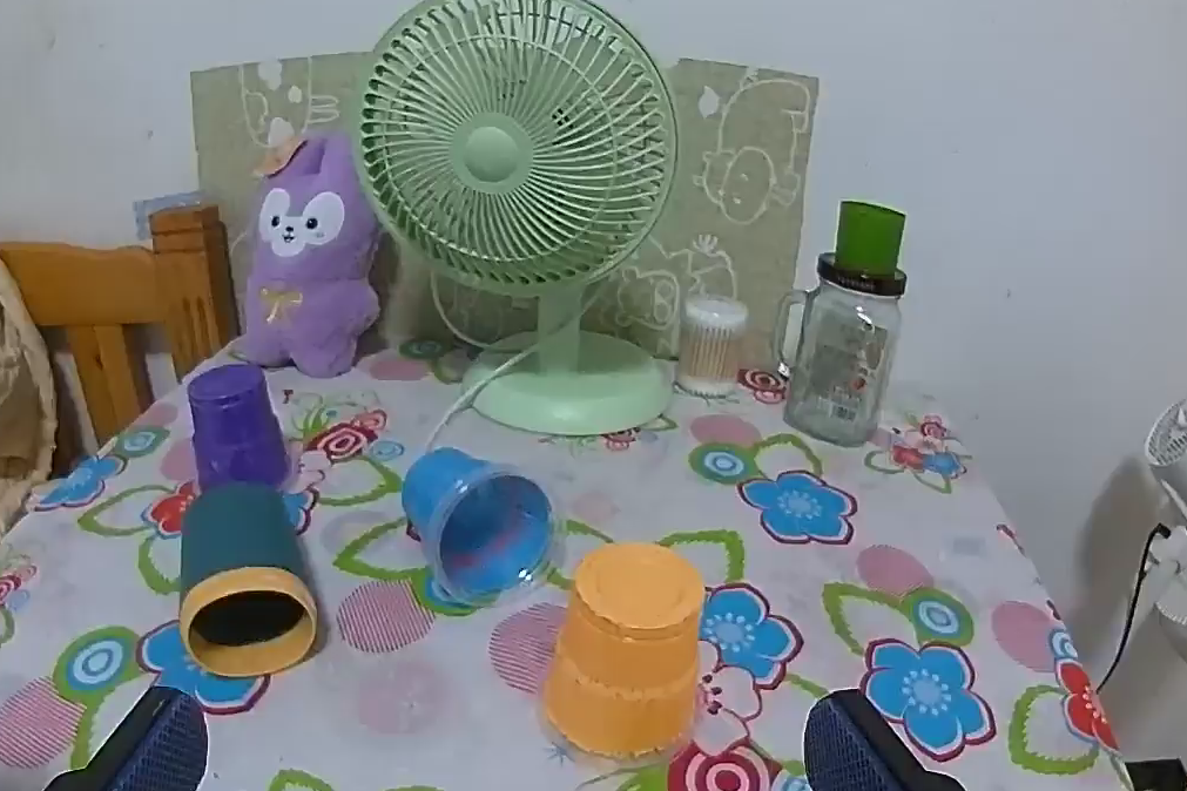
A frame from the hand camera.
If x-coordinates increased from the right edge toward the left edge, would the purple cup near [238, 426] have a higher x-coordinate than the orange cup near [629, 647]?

yes

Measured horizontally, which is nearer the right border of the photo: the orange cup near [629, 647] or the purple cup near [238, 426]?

the orange cup

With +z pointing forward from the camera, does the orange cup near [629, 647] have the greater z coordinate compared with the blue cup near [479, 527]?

no

